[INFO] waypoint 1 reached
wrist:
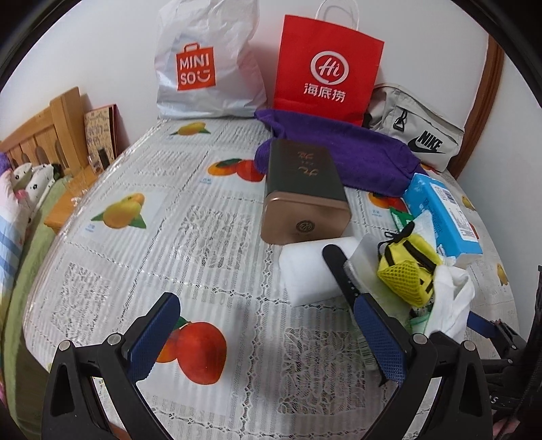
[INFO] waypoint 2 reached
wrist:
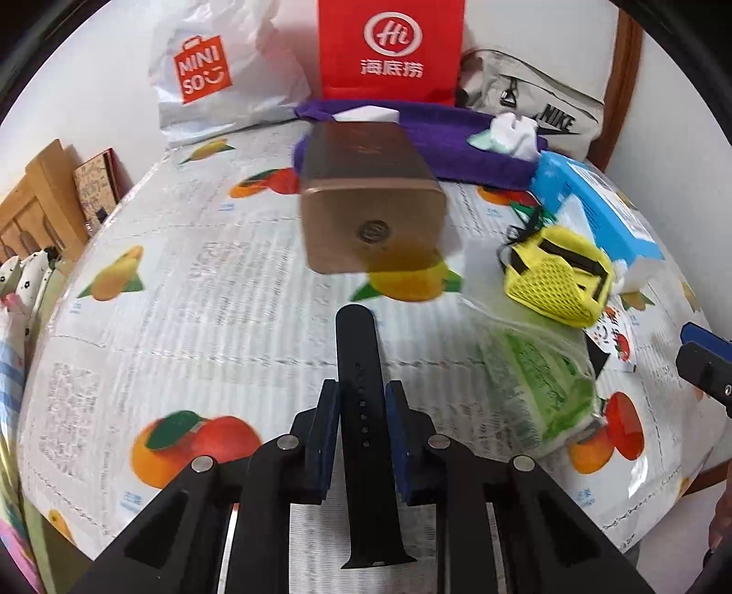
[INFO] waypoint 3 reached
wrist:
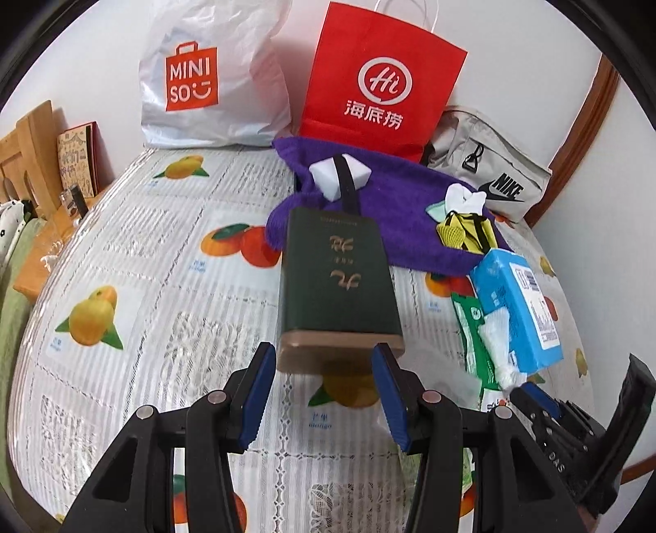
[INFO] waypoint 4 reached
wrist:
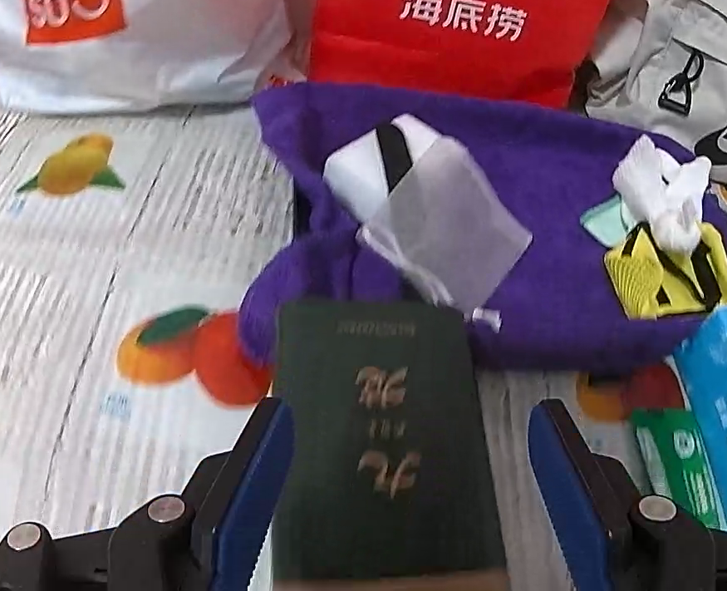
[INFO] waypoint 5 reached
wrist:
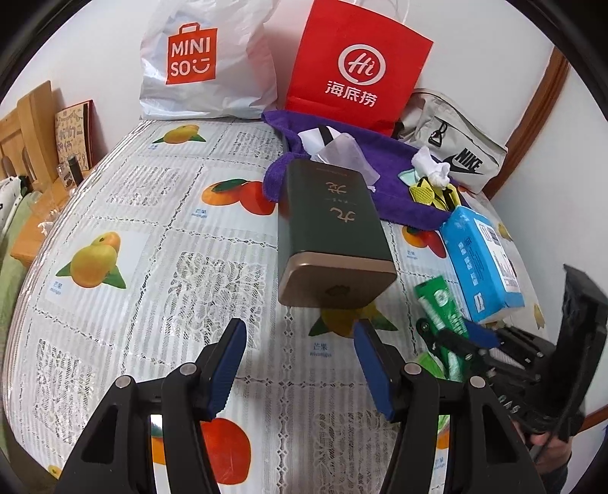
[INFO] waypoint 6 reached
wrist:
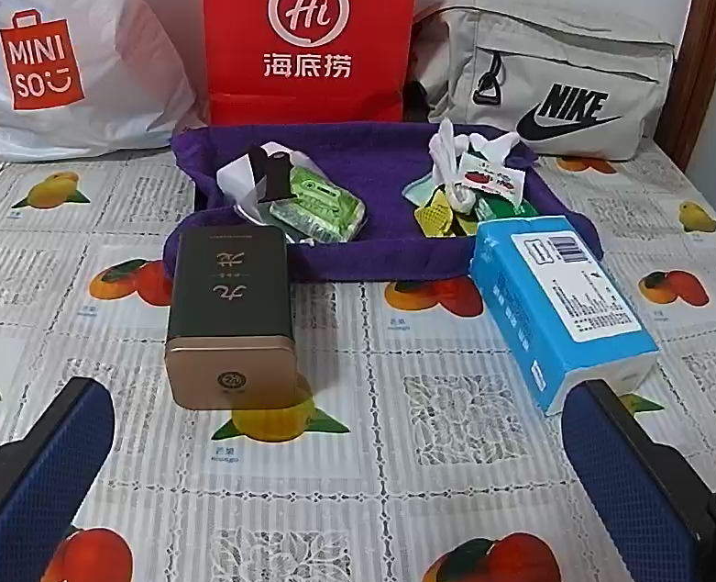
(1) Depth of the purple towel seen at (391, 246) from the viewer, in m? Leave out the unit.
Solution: 0.454
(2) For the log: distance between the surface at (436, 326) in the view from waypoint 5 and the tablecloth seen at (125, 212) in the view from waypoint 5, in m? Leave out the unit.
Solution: 0.340
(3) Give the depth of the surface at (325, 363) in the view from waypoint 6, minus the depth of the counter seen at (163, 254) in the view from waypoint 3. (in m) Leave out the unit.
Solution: 0.195
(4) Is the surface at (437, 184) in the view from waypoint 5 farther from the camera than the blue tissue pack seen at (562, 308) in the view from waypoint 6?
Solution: no
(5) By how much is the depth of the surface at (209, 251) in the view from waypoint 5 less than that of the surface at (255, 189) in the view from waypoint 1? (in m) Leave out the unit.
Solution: 0.072
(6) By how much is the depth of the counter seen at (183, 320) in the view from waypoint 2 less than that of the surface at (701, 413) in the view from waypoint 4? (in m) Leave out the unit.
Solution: 0.102
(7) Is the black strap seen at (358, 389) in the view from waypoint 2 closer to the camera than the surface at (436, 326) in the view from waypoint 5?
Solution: yes
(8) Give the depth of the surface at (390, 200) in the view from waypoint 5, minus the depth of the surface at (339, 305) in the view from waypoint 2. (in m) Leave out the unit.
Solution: 0.092
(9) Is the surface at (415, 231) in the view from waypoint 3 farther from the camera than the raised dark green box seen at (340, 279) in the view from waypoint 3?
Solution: yes
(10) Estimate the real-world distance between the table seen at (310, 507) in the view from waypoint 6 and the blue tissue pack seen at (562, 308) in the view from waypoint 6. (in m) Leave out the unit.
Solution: 0.217
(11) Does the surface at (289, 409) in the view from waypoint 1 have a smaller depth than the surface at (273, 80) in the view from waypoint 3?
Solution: yes
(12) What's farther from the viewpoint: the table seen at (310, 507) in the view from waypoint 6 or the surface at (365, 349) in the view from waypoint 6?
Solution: surface at (365, 349) in the view from waypoint 6
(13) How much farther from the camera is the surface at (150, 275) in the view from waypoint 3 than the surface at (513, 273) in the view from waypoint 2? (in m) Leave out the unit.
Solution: 0.053
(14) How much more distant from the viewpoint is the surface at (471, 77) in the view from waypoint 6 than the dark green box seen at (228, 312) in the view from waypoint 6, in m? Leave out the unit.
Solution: 0.269
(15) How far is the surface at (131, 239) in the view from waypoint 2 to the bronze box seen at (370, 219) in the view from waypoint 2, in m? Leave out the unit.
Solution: 0.239
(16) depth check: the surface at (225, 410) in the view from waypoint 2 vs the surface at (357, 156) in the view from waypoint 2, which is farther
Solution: surface at (357, 156) in the view from waypoint 2
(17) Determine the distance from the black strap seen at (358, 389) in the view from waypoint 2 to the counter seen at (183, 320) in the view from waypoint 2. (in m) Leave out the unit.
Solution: 0.118
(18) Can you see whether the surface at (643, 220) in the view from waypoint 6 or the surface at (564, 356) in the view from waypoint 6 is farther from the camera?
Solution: surface at (643, 220) in the view from waypoint 6
